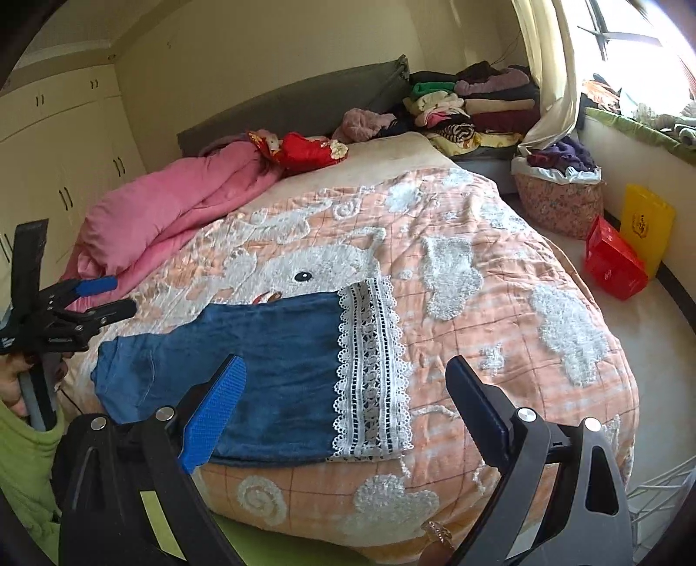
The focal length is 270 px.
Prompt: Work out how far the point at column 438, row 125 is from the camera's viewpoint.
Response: Around 136 centimeters.

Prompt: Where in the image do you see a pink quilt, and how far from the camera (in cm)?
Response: column 174, row 218, 70 centimeters

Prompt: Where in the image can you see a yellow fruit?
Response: Not in the image.

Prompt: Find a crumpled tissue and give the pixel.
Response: Not in the image.

